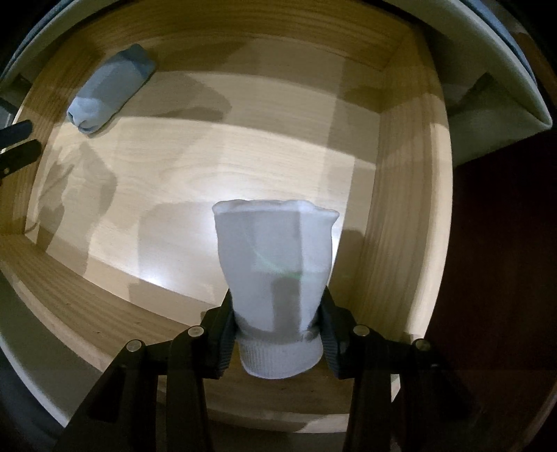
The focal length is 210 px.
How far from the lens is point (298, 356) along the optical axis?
9.2 centimetres

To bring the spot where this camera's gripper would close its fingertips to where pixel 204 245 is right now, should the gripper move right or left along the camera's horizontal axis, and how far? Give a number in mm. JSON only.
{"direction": "left", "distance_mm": 51}

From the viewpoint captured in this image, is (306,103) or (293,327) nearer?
(293,327)

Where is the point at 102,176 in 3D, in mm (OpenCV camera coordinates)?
(-159, -55, 142)

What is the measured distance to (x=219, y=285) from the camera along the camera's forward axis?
0.468 feet

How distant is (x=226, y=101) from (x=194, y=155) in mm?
54

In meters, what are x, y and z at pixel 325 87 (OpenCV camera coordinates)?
(0.042, -0.128, 0.149)

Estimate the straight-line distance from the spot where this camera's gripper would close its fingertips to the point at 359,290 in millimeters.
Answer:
60

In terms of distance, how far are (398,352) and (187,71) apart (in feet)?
0.848

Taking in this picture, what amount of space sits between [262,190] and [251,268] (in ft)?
0.241

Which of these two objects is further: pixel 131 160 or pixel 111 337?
pixel 131 160

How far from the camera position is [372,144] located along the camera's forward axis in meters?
0.151

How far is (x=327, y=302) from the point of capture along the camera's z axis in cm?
9.9

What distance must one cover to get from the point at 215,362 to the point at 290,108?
0.564 feet

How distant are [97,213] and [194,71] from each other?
0.521 feet

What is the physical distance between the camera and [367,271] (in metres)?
0.140

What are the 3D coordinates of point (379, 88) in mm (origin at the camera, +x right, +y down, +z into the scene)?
(98, -141, 151)

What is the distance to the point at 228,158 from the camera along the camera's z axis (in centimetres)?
14.6

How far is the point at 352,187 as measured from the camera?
14.8 centimetres

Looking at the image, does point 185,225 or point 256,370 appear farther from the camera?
point 185,225

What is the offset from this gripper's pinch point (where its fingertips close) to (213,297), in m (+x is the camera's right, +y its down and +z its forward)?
(-0.046, 0.007, 0.013)

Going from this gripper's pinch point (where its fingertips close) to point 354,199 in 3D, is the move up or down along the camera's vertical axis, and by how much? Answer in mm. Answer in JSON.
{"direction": "up", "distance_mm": 63}

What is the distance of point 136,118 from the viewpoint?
144mm

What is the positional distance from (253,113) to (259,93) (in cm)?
2.2

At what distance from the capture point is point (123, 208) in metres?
0.142
